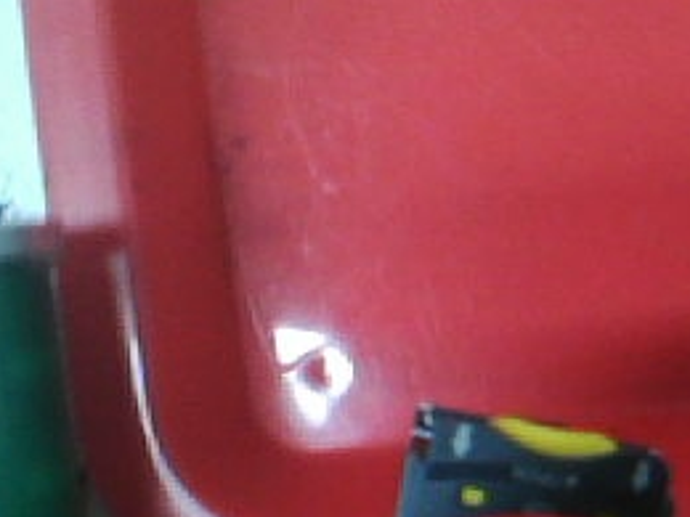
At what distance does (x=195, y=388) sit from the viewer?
0.735 feet

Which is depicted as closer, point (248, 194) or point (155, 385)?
point (155, 385)

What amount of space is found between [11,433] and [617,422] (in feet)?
0.355

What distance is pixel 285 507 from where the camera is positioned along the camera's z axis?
8.61 inches

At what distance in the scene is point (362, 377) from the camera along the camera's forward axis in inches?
9.45

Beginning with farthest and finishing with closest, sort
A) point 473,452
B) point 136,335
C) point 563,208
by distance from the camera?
1. point 563,208
2. point 136,335
3. point 473,452

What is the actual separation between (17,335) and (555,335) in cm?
10.0

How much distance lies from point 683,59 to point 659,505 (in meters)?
0.144

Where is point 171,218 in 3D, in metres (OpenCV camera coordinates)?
(-0.029, -0.006, 0.227)

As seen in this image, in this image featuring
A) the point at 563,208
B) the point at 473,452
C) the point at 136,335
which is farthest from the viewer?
the point at 563,208

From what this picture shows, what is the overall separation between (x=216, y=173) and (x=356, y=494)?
0.064 metres

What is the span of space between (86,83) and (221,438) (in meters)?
0.062

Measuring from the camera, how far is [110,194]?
0.216 m

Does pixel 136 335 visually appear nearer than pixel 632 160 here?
Yes

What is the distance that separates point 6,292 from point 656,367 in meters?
0.117

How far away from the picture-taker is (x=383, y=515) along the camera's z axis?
21.5 cm

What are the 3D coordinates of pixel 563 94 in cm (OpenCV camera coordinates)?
(4.1, -3.1, 24.3)

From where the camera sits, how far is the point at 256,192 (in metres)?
0.244

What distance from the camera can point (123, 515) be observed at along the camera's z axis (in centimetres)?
21.1

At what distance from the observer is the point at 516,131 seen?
0.243 m

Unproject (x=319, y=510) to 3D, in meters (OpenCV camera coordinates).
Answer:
(-0.004, 0.042, 0.218)

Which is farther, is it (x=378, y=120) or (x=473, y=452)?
(x=378, y=120)

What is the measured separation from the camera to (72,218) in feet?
0.704
